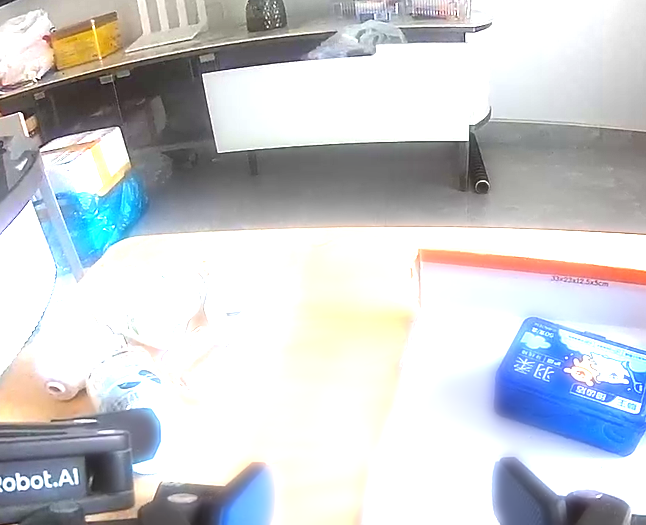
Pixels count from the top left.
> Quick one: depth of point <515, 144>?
About 1.54 m
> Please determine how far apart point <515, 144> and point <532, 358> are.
About 1.41 m
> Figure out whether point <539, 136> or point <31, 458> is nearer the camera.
Point <31, 458>
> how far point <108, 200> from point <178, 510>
About 1.31 m
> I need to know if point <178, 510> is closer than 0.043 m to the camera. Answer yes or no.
No
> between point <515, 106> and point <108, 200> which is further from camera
Point <515, 106>
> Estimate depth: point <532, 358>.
About 0.27 m
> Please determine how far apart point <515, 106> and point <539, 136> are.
About 0.12 m
